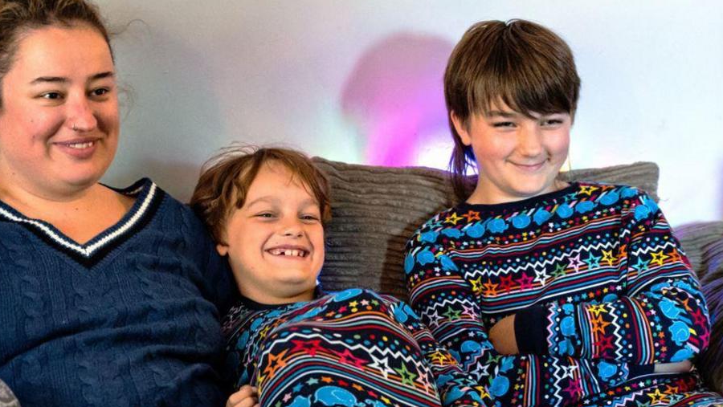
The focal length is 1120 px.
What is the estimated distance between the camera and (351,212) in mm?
1964

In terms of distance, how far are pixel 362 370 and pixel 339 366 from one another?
0.11ft

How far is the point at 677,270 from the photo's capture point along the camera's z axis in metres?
1.82

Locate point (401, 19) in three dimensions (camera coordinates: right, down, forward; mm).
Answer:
(78, -364, 2243)

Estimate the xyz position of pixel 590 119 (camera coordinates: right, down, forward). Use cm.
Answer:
(49, -18, 241)

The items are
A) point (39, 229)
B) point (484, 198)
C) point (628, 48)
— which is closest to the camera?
point (39, 229)

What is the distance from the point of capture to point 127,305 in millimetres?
1550

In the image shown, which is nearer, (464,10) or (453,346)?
(453,346)

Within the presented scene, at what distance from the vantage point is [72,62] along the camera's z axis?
5.23 feet

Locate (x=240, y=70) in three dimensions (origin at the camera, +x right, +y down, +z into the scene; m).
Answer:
(-0.23, -0.25, 2.13)

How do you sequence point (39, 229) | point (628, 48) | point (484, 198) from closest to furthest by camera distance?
point (39, 229) → point (484, 198) → point (628, 48)

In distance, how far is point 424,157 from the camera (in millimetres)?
2301

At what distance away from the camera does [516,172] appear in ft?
6.18

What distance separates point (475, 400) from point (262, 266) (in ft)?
1.26

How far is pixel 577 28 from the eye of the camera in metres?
2.37

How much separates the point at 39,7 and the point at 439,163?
37.6 inches

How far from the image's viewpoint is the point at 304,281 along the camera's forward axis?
5.62ft

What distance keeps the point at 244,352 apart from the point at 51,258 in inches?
12.3

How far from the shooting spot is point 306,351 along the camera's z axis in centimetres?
146

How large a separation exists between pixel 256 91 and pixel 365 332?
0.76 m

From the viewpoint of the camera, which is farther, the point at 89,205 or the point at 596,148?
the point at 596,148

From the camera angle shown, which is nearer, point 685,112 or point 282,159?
point 282,159

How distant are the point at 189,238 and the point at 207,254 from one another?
47 mm
